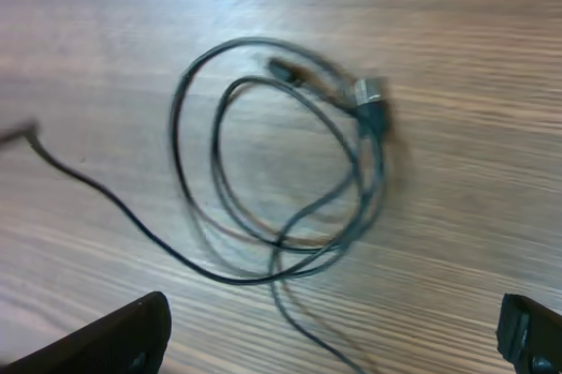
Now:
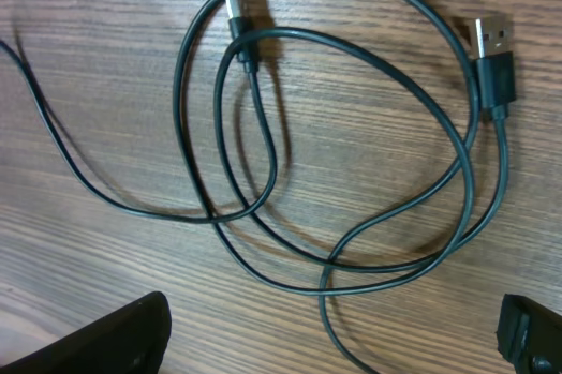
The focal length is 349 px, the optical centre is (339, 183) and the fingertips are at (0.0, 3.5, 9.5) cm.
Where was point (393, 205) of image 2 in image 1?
[316, 199]
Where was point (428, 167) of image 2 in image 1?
[336, 172]
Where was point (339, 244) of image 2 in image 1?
[282, 231]
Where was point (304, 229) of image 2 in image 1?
[258, 220]
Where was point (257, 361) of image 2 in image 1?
[226, 338]
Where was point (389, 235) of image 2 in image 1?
[316, 222]
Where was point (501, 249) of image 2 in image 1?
[391, 231]
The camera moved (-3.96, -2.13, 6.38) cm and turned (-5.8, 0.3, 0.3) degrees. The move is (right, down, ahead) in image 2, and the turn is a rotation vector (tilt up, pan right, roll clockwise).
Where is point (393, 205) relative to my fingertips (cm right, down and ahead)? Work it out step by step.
Match in image 1: (316, 199)
Lens distortion: small
With the camera's turn undone = (316, 199) rotated by (5.8, -0.3, -0.3) degrees = (314, 164)
Shift in x = 314 − 393 = -79 px
Pixels from centre = 314 − 339 = -25 px
Depth = (focal length × move right − pixels from centre × move ahead) / shift = (349 × (-3.96) − (-25) × 6.38) / (-79) = (-1382.04 − (-159.5)) / (-79) = -1222.54 / (-79) = 15.5 cm
Right of the camera = (x − centre x) × depth / focal length = (393 − 339) × 15.5 / 349 = 2.4 cm
Down from the camera = (y − centre y) × depth / focal length = (205 − 183) × 15.5 / 349 = 1.0 cm
From the fingertips = (right, down, depth) − fingertips = (2.4, 1.0, 15.5) − (0.0, 3.5, 9.5) = (2.4, -2.5, 6.0) cm
Between the fingers? no
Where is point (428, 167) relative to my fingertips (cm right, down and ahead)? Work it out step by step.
Match in image 1: (336, 172)
Lens distortion: small
With the camera's turn undone = (336, 172) rotated by (5.8, -0.3, -0.3) degrees = (334, 136)
Shift in x = 334 − 428 = -94 px
Pixels from centre = 334 − 339 = -5 px
Depth = (focal length × move right − pixels from centre × move ahead) / shift = (349 × (-3.96) − (-5) × 6.38) / (-94) = (-1382.04 − (-31.9)) / (-94) = -1350.14 / (-94) = 14.4 cm
Right of the camera = (x − centre x) × depth / focal length = (428 − 339) × 14.4 / 349 = 3.7 cm
Down from the camera = (y − centre y) × depth / focal length = (167 − 183) × 14.4 / 349 = -0.7 cm
From the fingertips = (right, down, depth) − fingertips = (3.7, -0.7, 14.4) − (0.0, 3.5, 9.5) = (3.7, -4.2, 4.9) cm
Between the fingers? no
